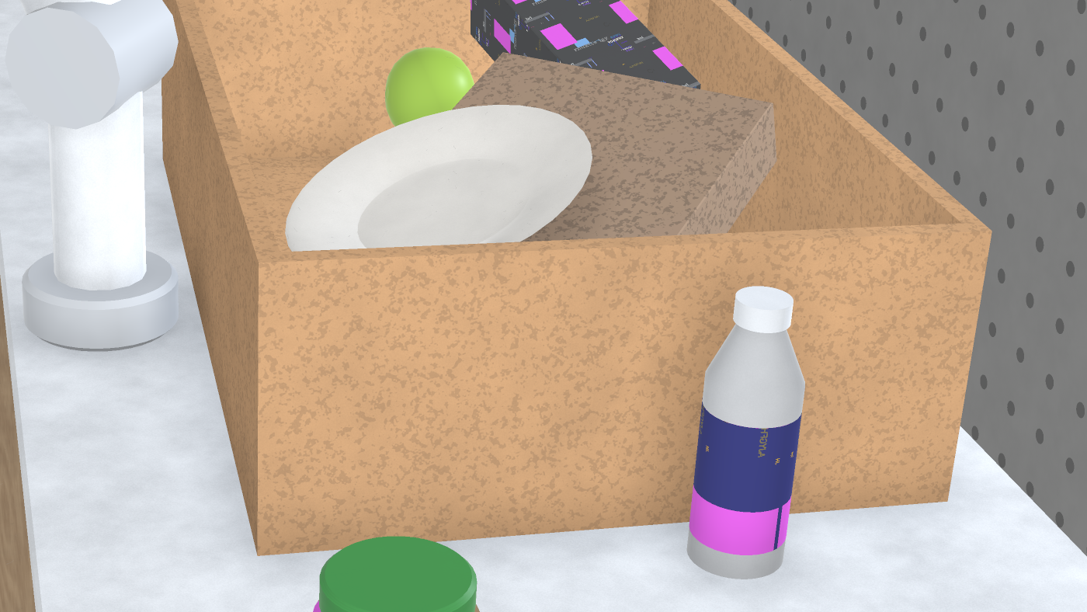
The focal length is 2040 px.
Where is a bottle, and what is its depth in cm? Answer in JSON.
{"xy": [748, 442], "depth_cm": 106.1}
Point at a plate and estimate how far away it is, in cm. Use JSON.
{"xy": [445, 182], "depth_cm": 122.3}
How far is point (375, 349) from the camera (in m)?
1.053
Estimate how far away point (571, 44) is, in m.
1.382
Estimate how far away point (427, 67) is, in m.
1.492
